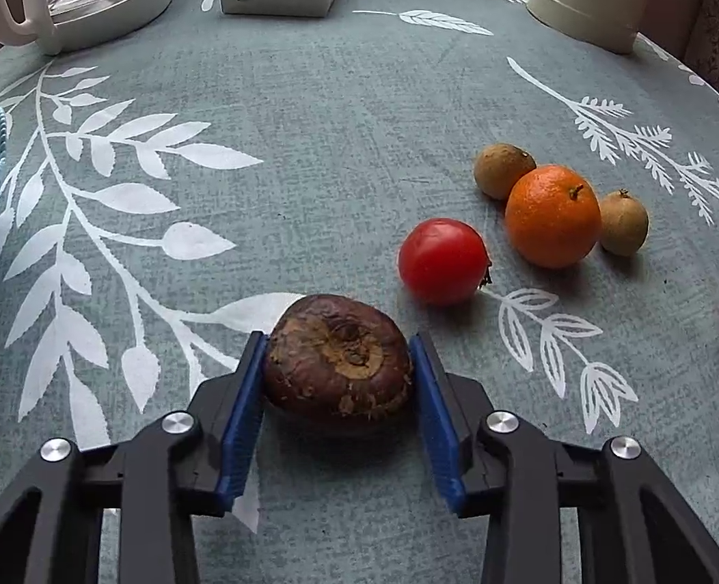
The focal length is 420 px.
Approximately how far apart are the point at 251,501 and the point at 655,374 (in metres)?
0.15

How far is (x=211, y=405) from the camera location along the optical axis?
0.09 meters

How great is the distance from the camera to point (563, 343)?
139mm

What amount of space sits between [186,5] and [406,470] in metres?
0.40

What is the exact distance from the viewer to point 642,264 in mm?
161

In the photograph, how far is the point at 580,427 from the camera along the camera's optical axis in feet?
0.40

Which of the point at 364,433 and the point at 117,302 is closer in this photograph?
the point at 364,433

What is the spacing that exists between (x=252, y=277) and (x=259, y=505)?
0.08 m

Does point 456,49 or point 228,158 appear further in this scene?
point 456,49

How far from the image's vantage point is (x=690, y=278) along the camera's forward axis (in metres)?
0.16

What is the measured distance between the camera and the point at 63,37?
0.24 metres

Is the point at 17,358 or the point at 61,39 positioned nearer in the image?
the point at 17,358

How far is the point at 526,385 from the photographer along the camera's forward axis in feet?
0.42

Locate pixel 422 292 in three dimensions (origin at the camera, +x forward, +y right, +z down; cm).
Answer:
(13.5, 2.0, 0.0)

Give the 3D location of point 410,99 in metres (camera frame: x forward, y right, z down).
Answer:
(0.211, 0.029, -0.104)

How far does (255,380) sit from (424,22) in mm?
296

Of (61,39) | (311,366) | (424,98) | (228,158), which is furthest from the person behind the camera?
(61,39)

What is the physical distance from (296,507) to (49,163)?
0.20 meters

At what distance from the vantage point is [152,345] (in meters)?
0.13

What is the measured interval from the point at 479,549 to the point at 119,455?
0.312 ft

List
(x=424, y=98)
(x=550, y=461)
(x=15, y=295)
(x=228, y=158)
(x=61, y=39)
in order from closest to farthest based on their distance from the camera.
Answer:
(x=550, y=461) → (x=15, y=295) → (x=228, y=158) → (x=424, y=98) → (x=61, y=39)

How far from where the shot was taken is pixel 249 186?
0.17 m

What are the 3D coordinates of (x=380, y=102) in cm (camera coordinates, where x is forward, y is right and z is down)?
(20.7, 1.2, -10.0)
